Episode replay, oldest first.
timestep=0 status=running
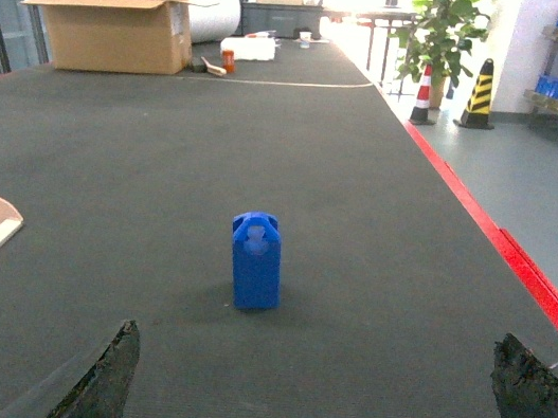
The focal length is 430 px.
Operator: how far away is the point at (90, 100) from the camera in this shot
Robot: ~116.3 centimetres.
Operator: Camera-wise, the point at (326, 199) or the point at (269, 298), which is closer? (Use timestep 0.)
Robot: The point at (269, 298).
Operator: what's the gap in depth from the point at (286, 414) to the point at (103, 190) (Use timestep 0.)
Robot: ~33.7 centimetres.
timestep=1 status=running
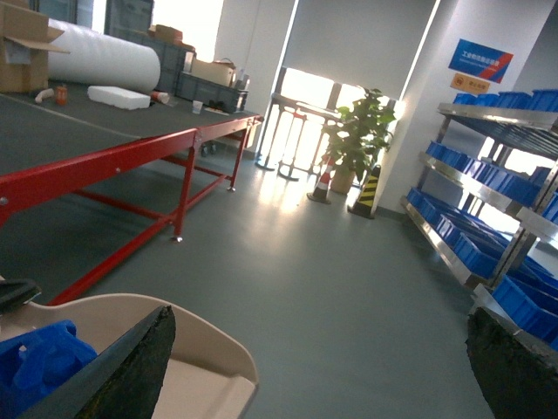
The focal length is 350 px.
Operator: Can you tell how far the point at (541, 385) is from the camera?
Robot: ~7.1 centimetres.
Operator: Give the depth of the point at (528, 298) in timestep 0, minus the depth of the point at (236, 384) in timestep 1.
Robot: 12.4 centimetres.
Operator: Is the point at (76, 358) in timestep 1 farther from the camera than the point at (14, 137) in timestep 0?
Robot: No.
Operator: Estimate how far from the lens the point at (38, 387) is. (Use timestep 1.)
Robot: ~21.8 centimetres.
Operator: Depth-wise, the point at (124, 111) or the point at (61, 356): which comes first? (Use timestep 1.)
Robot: The point at (61, 356).
